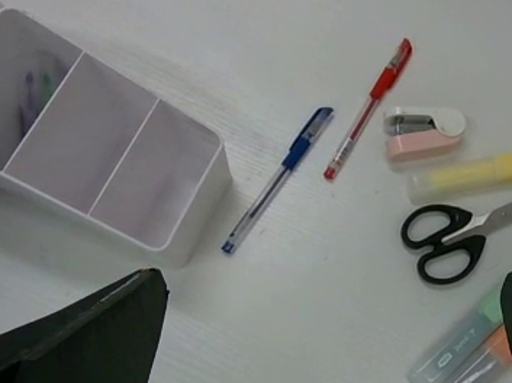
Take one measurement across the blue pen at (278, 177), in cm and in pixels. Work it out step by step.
True size: about 14.7 cm
Endpoints: (226, 253), (327, 108)
Size in the image = sqrt((327 - 226)^2 + (253 - 108)^2) = 177 px
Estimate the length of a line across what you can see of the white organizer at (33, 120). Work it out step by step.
True size: about 10.1 cm
Endpoints: (2, 184), (72, 44)
Size in the image = sqrt((72 - 2)^2 + (184 - 44)^2) = 157 px
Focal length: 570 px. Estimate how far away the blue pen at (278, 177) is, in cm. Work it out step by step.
Distance = focal length * true size / size in the image = 570 * 14.7 / 177 = 47.3 cm
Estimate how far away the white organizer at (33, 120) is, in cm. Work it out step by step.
Distance = focal length * true size / size in the image = 570 * 10.1 / 157 = 36.7 cm
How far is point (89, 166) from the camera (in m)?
0.410
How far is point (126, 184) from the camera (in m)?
0.387
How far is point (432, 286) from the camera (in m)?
0.446
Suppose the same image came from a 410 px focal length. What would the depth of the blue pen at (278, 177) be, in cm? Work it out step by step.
Distance = focal length * true size / size in the image = 410 * 14.7 / 177 = 34.1 cm
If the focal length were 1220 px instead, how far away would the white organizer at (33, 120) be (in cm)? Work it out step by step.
Distance = focal length * true size / size in the image = 1220 * 10.1 / 157 = 78.5 cm
